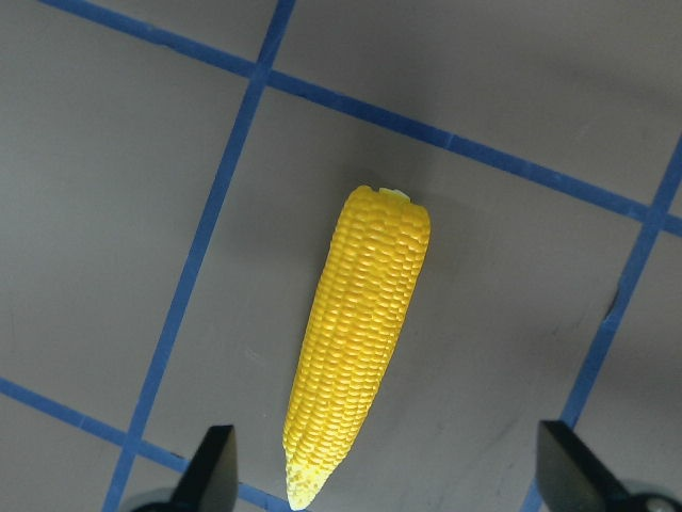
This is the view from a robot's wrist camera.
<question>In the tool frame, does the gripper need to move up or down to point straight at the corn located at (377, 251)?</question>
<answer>up</answer>
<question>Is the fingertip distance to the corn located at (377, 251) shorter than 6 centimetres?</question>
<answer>nope</answer>
